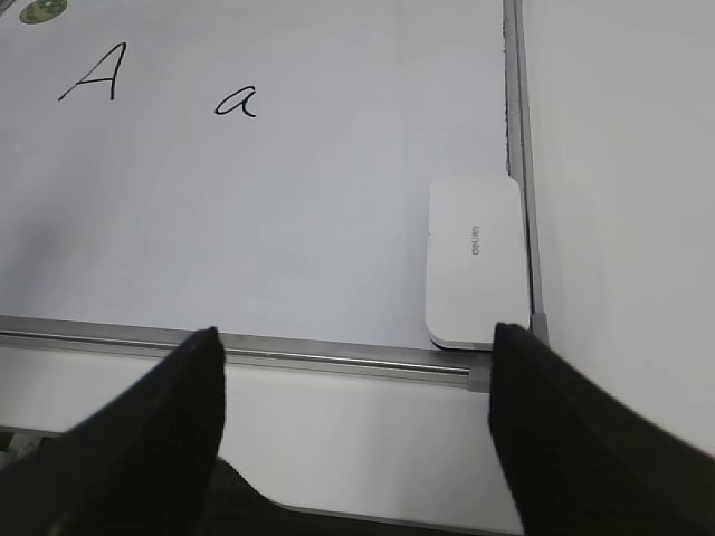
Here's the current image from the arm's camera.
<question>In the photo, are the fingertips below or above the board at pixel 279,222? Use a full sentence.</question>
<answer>In the photo, the fingertips are below the board at pixel 279,222.</answer>
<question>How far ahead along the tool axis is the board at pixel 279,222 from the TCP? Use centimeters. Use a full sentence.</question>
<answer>Looking down the gripper's axis, the fingertips are behind the board at pixel 279,222 by 29.8 centimeters.</answer>
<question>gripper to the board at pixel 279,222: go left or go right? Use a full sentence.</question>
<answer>Horizontally, the board at pixel 279,222 is offset from the gripper to the left.</answer>
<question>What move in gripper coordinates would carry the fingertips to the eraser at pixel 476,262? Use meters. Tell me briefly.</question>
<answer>Shift 0.081 meters right, 0.079 meters down and 0.210 meters forward.</answer>
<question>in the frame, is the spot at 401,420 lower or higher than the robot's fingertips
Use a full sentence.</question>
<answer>The spot at 401,420 is lower in the frame.</answer>
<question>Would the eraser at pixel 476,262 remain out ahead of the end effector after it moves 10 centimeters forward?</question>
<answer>Yes</answer>
